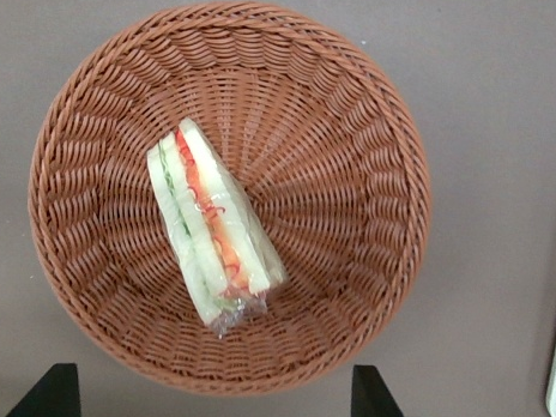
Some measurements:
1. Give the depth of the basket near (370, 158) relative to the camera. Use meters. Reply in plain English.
The z-distance from the camera to the basket near (370, 158) is 0.362 meters.
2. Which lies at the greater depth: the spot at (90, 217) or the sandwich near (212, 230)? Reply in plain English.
Depth comparison of the spot at (90, 217) and the sandwich near (212, 230): the farther is the spot at (90, 217).
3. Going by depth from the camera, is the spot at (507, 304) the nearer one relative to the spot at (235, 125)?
No
